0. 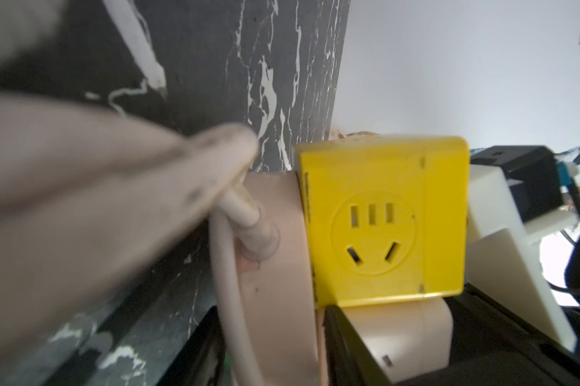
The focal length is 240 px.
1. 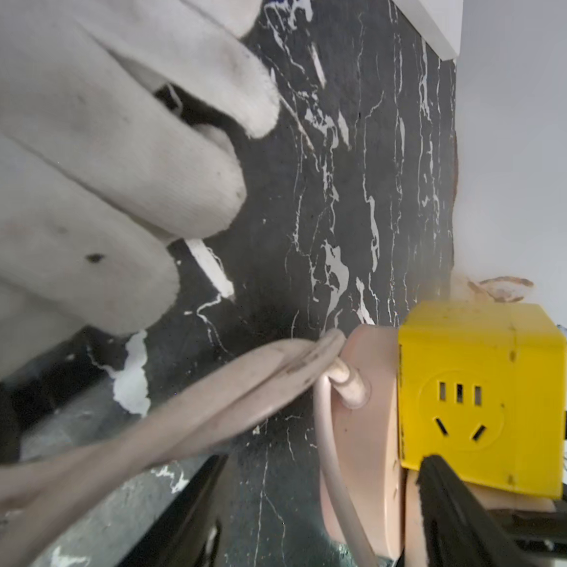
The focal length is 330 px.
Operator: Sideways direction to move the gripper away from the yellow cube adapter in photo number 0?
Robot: left
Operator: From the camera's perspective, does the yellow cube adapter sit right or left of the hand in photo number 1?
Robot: right
